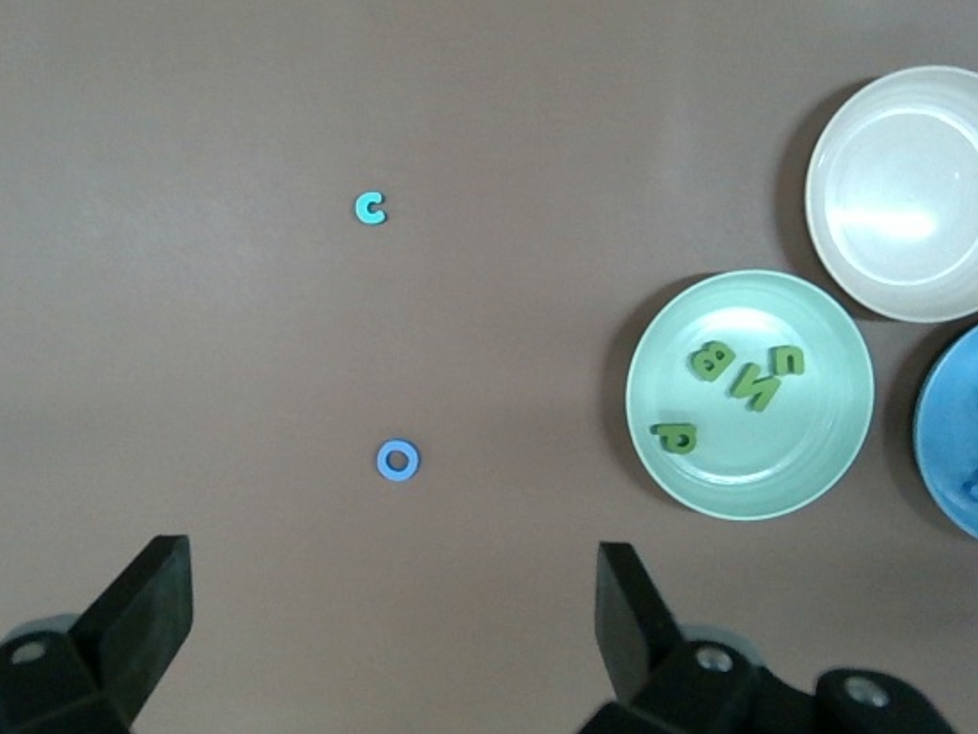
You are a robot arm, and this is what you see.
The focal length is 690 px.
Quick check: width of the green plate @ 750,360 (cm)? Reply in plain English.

The green plate @ 750,360: about 19.6 centimeters.

